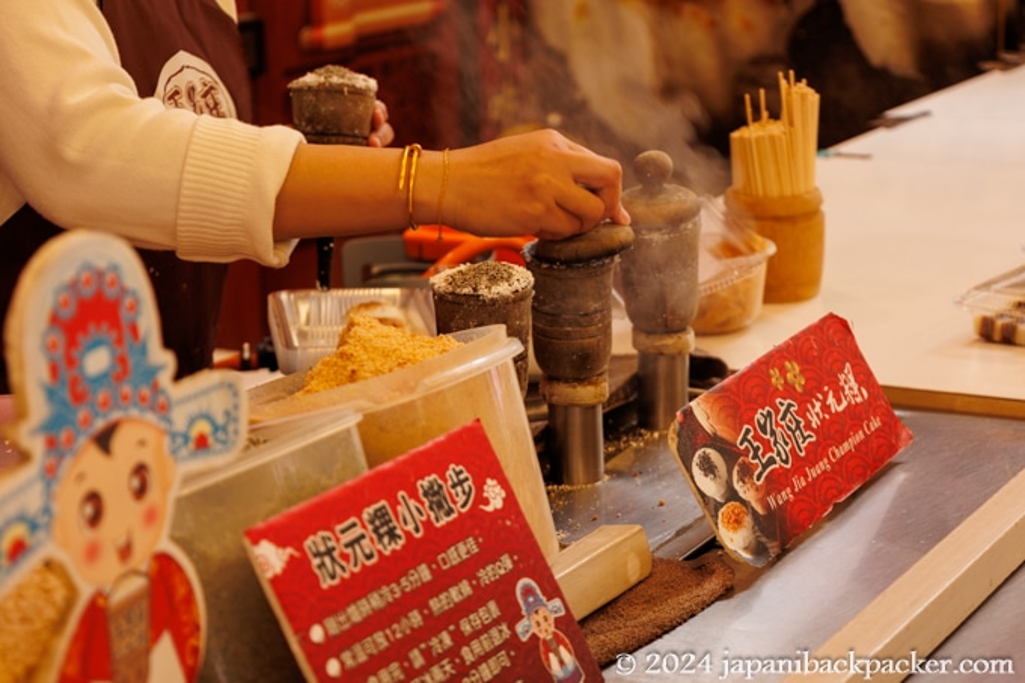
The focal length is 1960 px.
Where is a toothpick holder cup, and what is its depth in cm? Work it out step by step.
Pixel: (789, 240)
Edge pixels: (763, 196), (811, 297)
Size in the image = √((811 − 763)² + (297 − 196)²) = 112 px
Actual size ≈ 9.8 cm
Distance from the camera = focal length × actual size ÷ size in the image = 1960 × 9.8 ÷ 112 = 171.5 cm
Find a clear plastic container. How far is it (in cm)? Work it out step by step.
Pixel: (436, 413)
Edge pixels: (252, 389), (532, 434)
Size in the image = √((532 − 252)² + (434 − 389)²) = 284 px
Actual size ≈ 15.1 cm
Distance from the camera = focal length × actual size ÷ size in the image = 1960 × 15.1 ÷ 284 = 104.2 cm
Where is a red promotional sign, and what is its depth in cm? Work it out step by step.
Pixel: (786, 439)
Edge pixels: (710, 520), (864, 361)
Size in the image = √((864 − 710)² + (520 − 361)²) = 221 px
Actual size ≈ 13.3 cm
Distance from the camera = focal length × actual size ÷ size in the image = 1960 × 13.3 ÷ 221 = 118.0 cm
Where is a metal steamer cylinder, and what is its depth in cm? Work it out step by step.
Pixel: (662, 287)
Edge pixels: (659, 151), (662, 428)
Size in the image = √((662 − 659)² + (428 − 151)²) = 277 px
Actual size ≈ 18.9 cm
Distance from the camera = focal length × actual size ÷ size in the image = 1960 × 18.9 ÷ 277 = 133.7 cm
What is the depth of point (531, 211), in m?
1.163
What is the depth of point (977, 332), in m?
1.579
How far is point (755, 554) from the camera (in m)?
1.142
